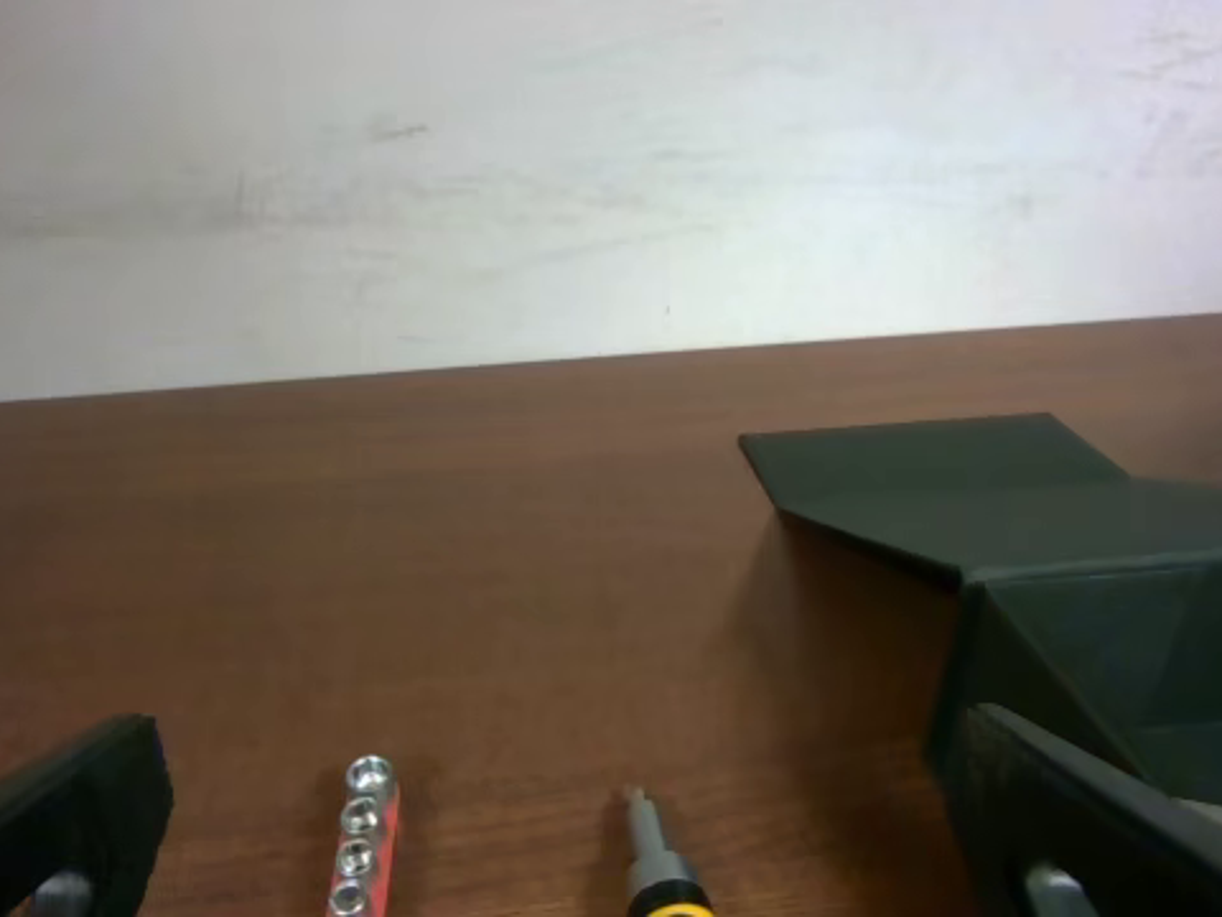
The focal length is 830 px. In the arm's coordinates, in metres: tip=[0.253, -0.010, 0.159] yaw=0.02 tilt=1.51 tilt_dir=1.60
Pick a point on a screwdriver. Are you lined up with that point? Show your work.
Screwdriver: pixel (653, 869)
Going straight down, the gripper lands: below the image
Offset right in the image ~ 0.023 m
Offset up in the image ~ 0.087 m
Image right, in the arm's axes = (cos(yaw), sin(yaw)) = (cos(0.02), sin(0.02)) = (1.000, 0.020)
Image up, in the arm's axes = (-sin(yaw), cos(yaw)) = (-0.020, 1.000)
Move = offset right * image right + offset up * image up = 0.023 * (1.000, 0.020) + 0.087 * (-0.020, 1.000) = (0.021, 0.087) m
New position = tip + move = (0.253, -0.010) + (0.021, 0.087) = (0.274, 0.077) m
Distance to move = sqrt(0.021**2 + 0.087**2) = 0.089 m
Lined up (within 0.02 m)? 0.089 >= 0.02, so no
